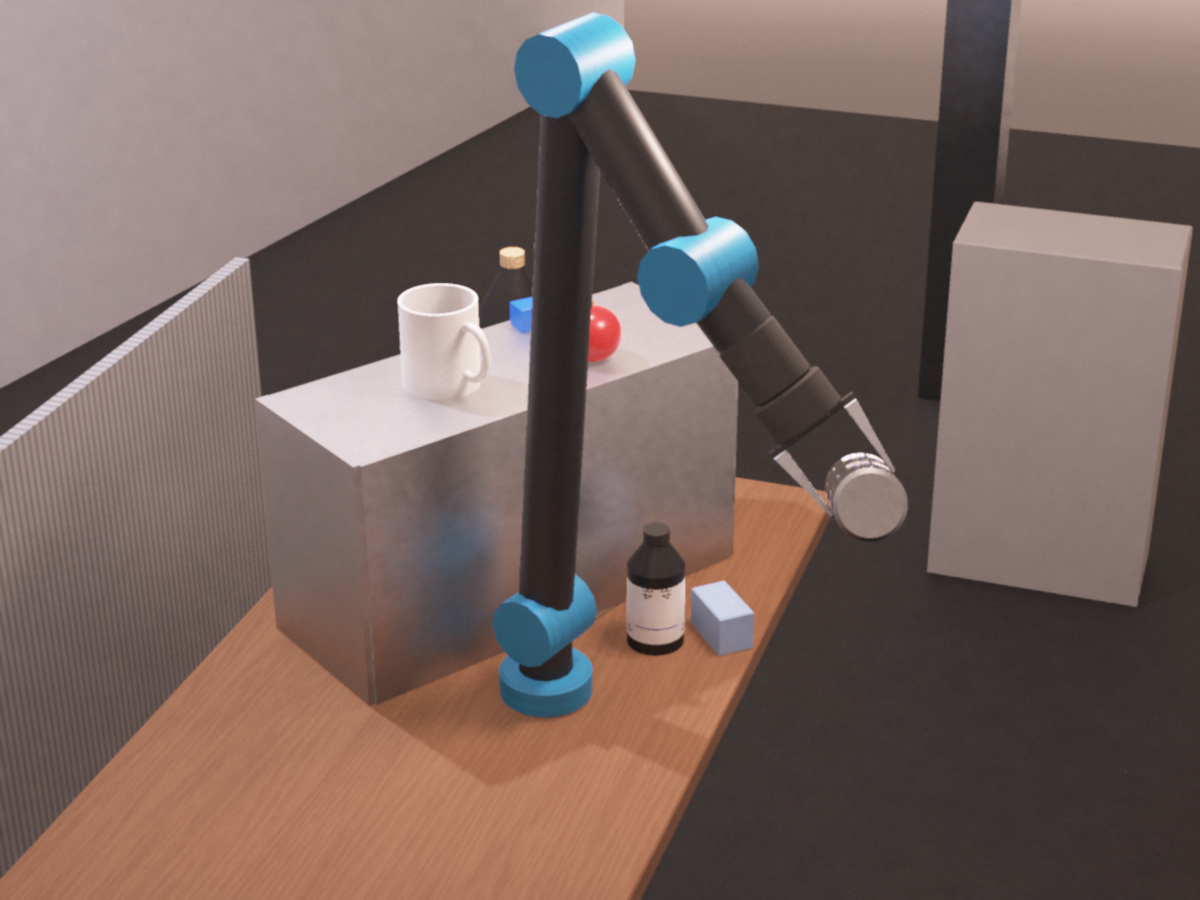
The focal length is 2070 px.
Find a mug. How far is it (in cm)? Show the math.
Pixel: (441, 342)
Edge pixels: (441, 284), (448, 399)
Span in pixels = √((448 − 441)² + (399 − 284)²) = 115 px
Real span ≈ 13.1 cm
Distance = focal length × real span ÷ span in pixels = 2070 × 13.1 ÷ 115 = 235.8 cm
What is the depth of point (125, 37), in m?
5.204
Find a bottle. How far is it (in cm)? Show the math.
Pixel: (655, 594)
Edge pixels: (656, 522), (656, 655)
Span in pixels = 655 − 522 = 133 px
Real span ≈ 15.3 cm
Distance = focal length × real span ÷ span in pixels = 2070 × 15.3 ÷ 133 = 238.1 cm
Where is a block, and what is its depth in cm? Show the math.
Pixel: (722, 618)
Edge pixels: (714, 583), (730, 652)
Span in pixels = √((730 − 714)² + (652 − 583)²) = 71 px
Real span ≈ 8.4 cm
Distance = focal length × real span ÷ span in pixels = 2070 × 8.4 ÷ 71 = 244.9 cm
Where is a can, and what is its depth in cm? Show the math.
Pixel: (865, 497)
Edge pixels: (833, 513), (898, 480)
Span in pixels = √((898 − 833)² + (513 − 480)²) = 73 px
Real span ≈ 6.4 cm
Distance = focal length × real span ÷ span in pixels = 2070 × 6.4 ÷ 73 = 181.5 cm
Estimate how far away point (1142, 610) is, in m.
4.165
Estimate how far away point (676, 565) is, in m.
2.278
